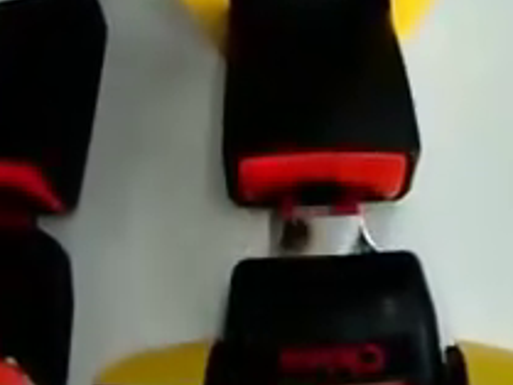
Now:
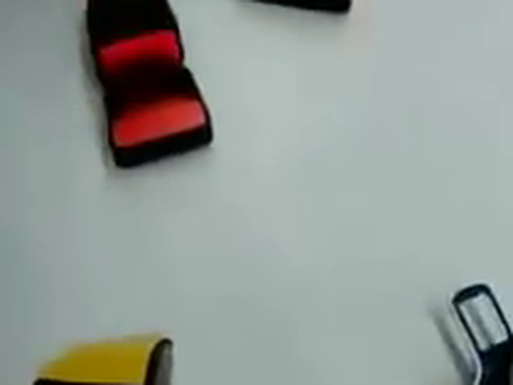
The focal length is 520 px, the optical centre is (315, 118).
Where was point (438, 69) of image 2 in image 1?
out of view
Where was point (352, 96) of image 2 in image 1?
hidden
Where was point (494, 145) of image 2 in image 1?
out of view
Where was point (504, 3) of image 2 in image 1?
out of view
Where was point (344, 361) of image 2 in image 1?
out of view
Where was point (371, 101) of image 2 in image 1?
out of view
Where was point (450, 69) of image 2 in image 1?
out of view
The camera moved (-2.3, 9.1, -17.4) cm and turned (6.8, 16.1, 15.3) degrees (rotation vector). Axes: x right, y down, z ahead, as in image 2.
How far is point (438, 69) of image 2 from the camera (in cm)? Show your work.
Same point in image 1: out of view, so can't triangulate
Depth by eye ≈ 31.5 cm
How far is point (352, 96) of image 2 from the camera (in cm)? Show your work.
Same point in image 1: hidden, so can't triangulate
Depth by eye ≈ 29.3 cm
